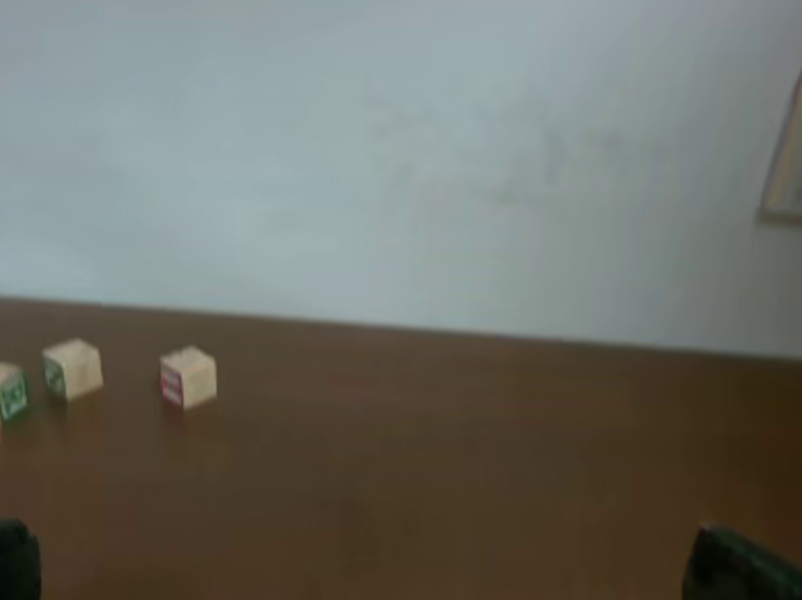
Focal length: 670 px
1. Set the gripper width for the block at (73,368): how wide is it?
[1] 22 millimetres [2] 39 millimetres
[2] 39 millimetres
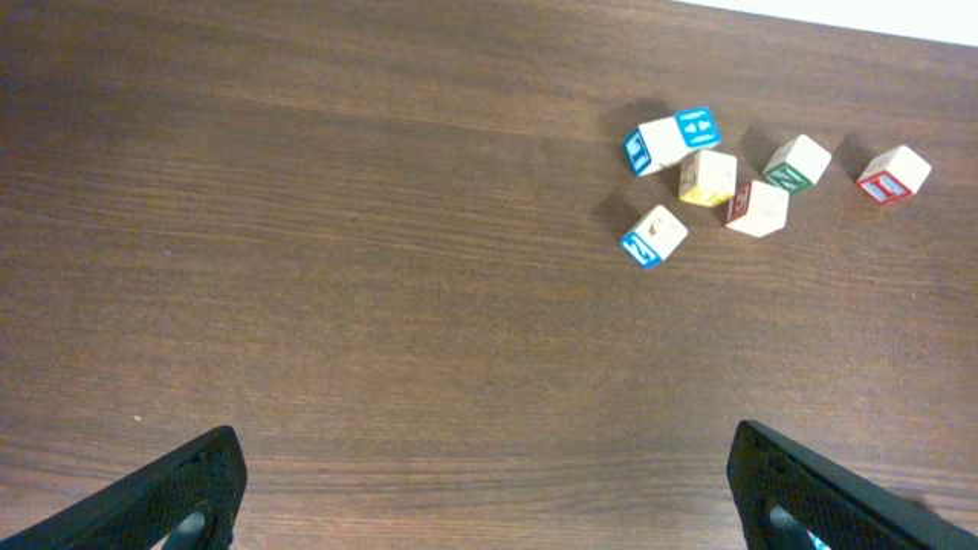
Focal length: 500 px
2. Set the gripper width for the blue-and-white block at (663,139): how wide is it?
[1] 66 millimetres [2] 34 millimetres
[2] 34 millimetres
